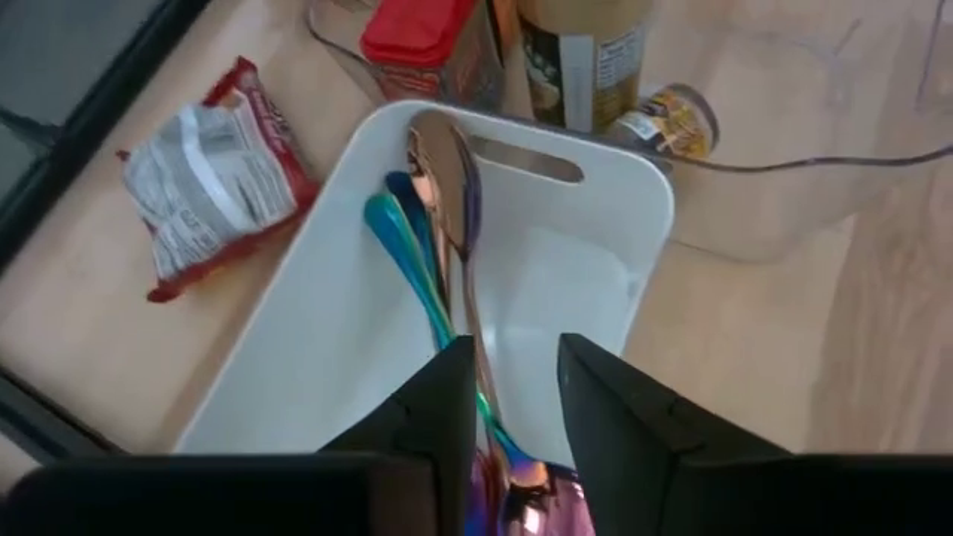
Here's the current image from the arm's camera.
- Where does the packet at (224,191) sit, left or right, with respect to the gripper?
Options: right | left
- left
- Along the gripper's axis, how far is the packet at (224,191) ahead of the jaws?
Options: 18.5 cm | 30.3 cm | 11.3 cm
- 18.5 cm
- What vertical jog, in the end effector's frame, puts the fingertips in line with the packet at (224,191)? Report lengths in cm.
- up: 0.4 cm
